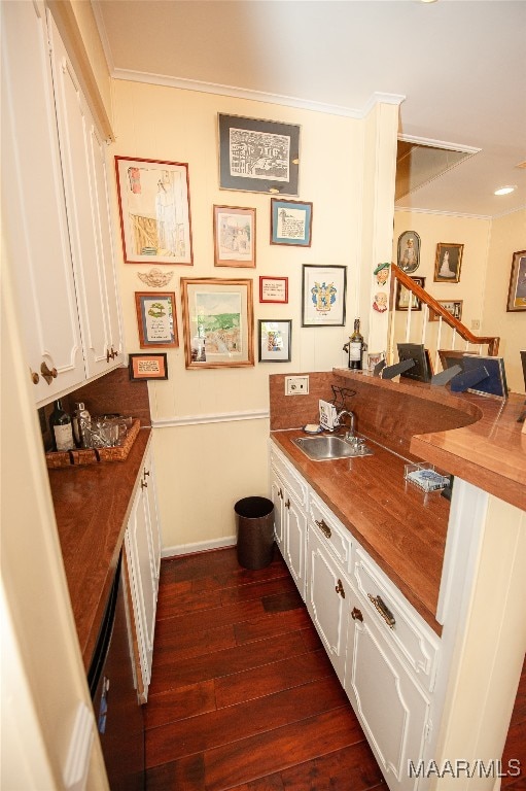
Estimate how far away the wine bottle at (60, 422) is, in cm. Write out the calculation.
Edge pixels: (55, 401), (66, 451)
Actual size: about 24.5 cm
Apparent size = sqrt((66 - 55)^2 + (451 - 401)^2) = 51 px
Focal length: about 320 px
Depth = focal length * actual size / apparent size = 320 * 24.5 / 51 = 153.7 cm
